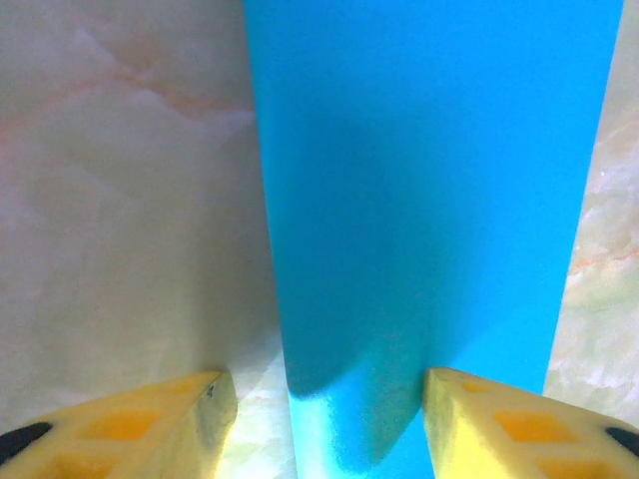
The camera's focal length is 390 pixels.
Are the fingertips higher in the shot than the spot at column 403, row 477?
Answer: Yes.
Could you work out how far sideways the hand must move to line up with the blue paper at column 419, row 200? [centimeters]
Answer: My estimate is 2 cm to the right.
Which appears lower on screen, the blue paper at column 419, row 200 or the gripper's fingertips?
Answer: The gripper's fingertips are lower in the frame.
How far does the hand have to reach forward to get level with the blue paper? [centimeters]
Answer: Looks like 1 cm.
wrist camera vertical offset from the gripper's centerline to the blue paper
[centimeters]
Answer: The blue paper is 4 cm up.
